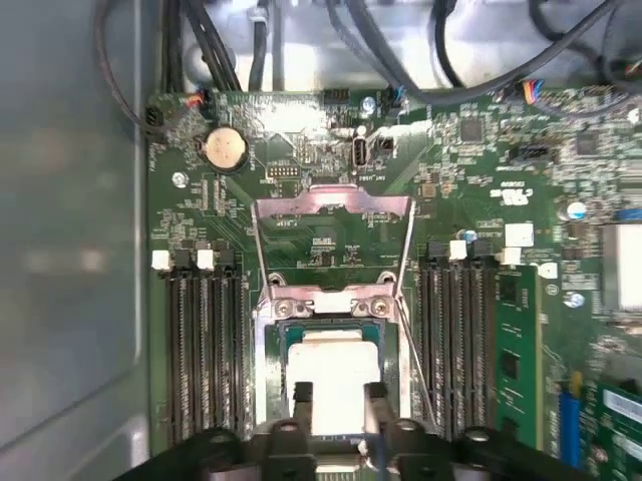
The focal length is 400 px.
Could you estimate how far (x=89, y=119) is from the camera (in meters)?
0.153

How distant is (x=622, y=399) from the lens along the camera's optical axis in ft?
0.521

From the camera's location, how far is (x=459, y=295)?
0.195 metres

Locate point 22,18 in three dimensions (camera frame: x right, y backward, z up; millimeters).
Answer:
(-89, -119, 69)

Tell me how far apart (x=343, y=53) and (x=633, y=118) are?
0.152m

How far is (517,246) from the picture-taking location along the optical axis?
0.197 meters

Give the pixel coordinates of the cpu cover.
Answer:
(337, 202)

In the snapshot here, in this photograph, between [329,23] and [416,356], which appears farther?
[329,23]

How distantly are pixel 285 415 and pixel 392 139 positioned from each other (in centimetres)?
14.3

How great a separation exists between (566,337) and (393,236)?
3.91 inches

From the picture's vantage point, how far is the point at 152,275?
0.642ft

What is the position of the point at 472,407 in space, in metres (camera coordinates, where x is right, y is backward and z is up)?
(0.075, -0.193, -0.079)

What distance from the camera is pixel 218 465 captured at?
101 mm

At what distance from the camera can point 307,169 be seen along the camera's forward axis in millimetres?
199

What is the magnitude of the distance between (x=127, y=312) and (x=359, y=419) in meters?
0.119

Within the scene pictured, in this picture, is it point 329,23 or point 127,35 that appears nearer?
point 127,35

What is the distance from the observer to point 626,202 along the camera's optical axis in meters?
0.198

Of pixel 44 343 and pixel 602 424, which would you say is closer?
pixel 44 343
